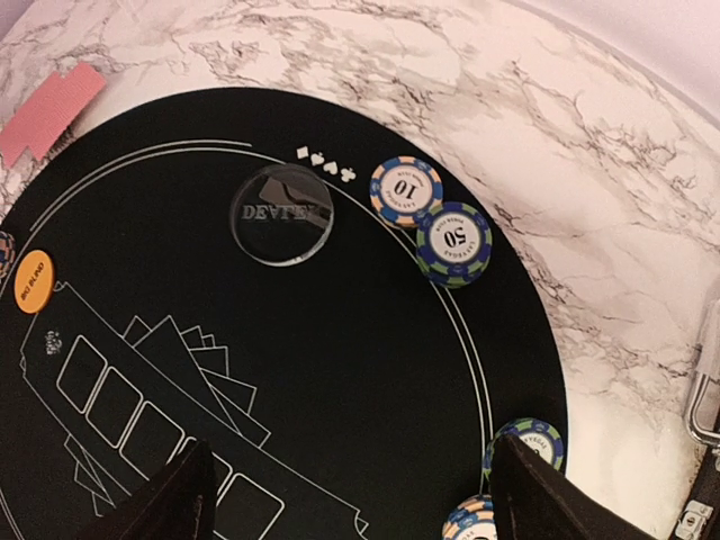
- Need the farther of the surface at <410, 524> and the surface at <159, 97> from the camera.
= surface at <159, 97>
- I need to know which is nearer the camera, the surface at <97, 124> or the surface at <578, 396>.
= surface at <578, 396>
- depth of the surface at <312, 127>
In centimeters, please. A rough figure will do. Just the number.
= 24
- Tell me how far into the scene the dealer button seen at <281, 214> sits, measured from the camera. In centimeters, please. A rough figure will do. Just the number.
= 22
